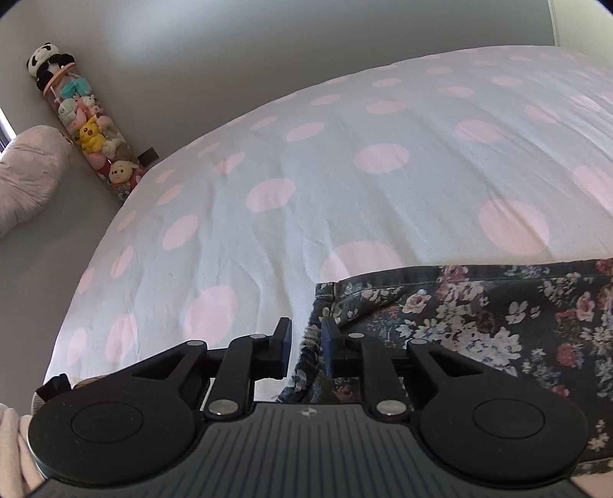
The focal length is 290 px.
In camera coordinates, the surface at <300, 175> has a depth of 13.2 inches.
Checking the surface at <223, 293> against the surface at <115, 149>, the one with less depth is the surface at <223, 293>.
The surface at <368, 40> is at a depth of 42.9 inches.
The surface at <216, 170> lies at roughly 18.2 inches from the camera.
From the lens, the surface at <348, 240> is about 9.2 inches away.
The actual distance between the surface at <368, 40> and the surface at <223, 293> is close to 56.8 inches.
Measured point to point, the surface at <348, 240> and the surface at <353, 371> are 6.0 inches apart.
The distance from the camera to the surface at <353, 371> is 3.7 inches.
